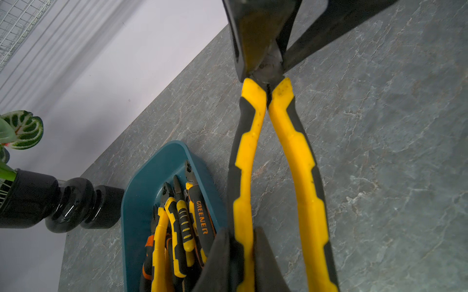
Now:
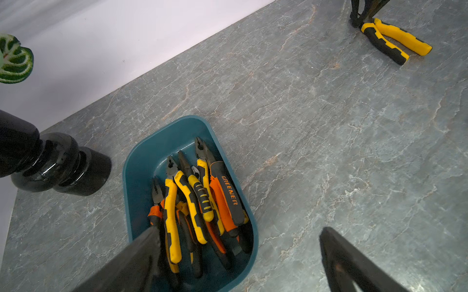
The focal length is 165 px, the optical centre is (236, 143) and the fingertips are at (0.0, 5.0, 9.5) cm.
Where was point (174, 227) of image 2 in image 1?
[160, 259]
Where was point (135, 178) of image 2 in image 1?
[135, 211]
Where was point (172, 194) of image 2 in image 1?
[162, 223]
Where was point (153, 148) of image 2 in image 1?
[150, 176]
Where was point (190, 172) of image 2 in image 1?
[180, 196]
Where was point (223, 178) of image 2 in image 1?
[198, 203]
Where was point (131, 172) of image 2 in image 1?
[129, 205]
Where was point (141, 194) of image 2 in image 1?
[141, 225]
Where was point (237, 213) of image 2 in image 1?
[206, 243]
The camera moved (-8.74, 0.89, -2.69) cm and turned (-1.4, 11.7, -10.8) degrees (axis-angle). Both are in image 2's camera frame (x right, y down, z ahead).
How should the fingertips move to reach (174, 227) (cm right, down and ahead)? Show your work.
Match in image 1: (160, 259)
Lens distortion: small
Corrected for the turn = (160, 259) rotated by (1.4, -11.7, 10.8) degrees = (92, 247)
Disparity in x = 92 − 174 = -82 px
Pixels from centre = 92 − 236 = -144 px
Depth = (focal length × move right − pixels from centre × move ahead) / disparity = (165 × (-8.74) − (-144) × (-2.69)) / (-82) = (-1442.1 − 387.36) / (-82) = -1829.46 / (-82) = 22.3 cm
Right of the camera ≈ -8.3 cm
Down from the camera ≈ 10.7 cm
From the fingertips = (right, down, depth) − fingertips = (-8.3, 10.7, 22.3) − (0.0, 5.0, 9.5) = (-8.3, 5.7, 12.8) cm
Is that point where the fingertips would close? no
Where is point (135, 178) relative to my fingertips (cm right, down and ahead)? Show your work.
Match in image 1: (135, 211)
Lens distortion: small
Corrected for the turn = (135, 211) rotated by (1.4, -11.7, 10.8) degrees = (69, 191)
Disparity in x = 69 − 135 = -66 px
Pixels from centre = 69 − 236 = -167 px
Depth = (focal length × move right − pixels from centre × move ahead) / disparity = (165 × (-8.74) − (-167) × (-2.69)) / (-66) = (-1442.1 − 449.23) / (-66) = -1891.33 / (-66) = 28.7 cm
Right of the camera ≈ -17.7 cm
Down from the camera ≈ 5.7 cm
From the fingertips = (right, down, depth) − fingertips = (-17.7, 5.7, 28.7) − (0.0, 5.0, 9.5) = (-17.7, 0.7, 19.2) cm
Is that point where the fingertips would close? no
